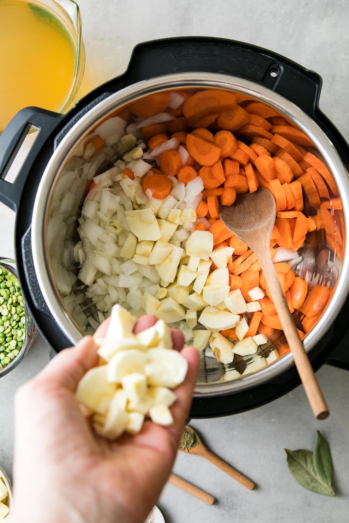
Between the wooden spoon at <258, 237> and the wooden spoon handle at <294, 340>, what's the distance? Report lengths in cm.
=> 13.0cm
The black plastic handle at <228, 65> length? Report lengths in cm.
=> 14.8cm
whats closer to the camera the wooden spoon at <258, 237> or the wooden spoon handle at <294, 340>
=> the wooden spoon handle
